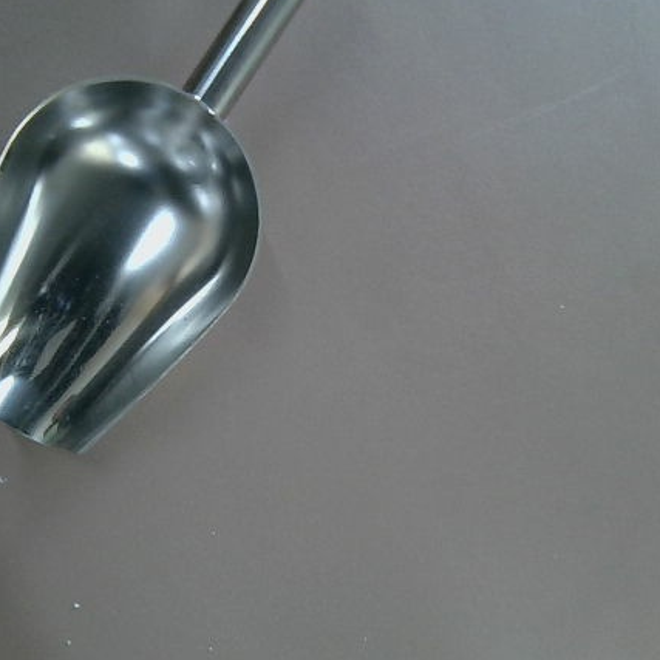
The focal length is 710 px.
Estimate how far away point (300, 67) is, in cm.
30.1
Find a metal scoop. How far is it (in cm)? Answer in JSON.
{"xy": [96, 261], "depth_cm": 26.6}
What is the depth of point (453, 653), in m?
0.33
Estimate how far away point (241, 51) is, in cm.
25.2
